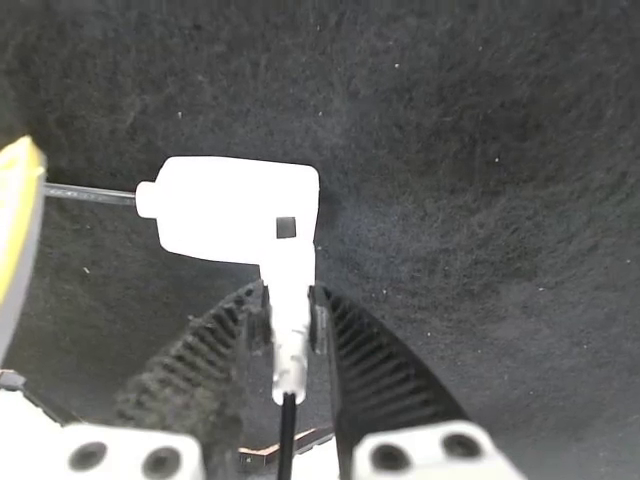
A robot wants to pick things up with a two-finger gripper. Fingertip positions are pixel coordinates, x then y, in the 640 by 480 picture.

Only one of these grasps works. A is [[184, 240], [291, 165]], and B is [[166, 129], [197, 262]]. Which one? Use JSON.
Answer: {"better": "B", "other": "finger_hits_object"}

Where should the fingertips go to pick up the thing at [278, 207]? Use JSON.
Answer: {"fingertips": [[224, 133], [237, 264]]}

